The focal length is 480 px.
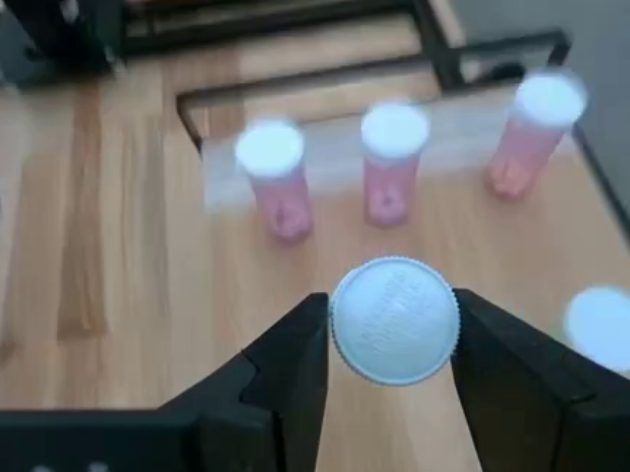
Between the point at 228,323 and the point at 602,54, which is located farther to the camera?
the point at 602,54

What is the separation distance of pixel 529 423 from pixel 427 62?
1.511 feet

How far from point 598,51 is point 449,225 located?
5.695ft

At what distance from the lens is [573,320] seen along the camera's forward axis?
0.143 meters

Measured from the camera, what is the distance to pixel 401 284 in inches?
3.70

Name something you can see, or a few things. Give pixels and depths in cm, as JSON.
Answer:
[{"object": "white-capped bottle", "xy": [395, 322], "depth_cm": 9.2}]

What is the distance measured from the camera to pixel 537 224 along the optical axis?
0.737 feet

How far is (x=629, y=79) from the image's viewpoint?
4.915 feet

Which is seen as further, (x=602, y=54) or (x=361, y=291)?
(x=602, y=54)

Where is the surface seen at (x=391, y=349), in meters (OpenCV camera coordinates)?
(0.015, 0.022, 0.092)

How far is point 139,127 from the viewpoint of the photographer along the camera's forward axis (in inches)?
18.22

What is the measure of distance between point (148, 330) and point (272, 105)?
235 mm

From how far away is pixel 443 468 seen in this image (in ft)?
0.599

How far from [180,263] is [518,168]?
277 mm

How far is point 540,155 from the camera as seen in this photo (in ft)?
0.654

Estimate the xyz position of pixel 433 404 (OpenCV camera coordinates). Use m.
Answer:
(0.049, 0.069, 0.193)

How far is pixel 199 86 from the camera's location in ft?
1.575

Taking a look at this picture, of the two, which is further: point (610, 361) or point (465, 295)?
point (610, 361)
